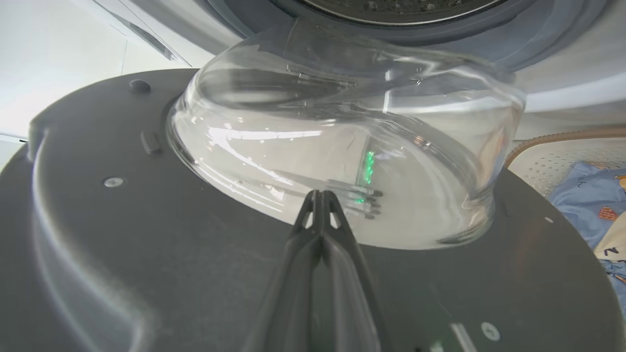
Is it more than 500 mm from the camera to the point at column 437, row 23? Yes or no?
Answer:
No
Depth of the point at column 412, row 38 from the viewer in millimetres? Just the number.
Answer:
316
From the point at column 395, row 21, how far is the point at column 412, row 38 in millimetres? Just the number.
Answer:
31
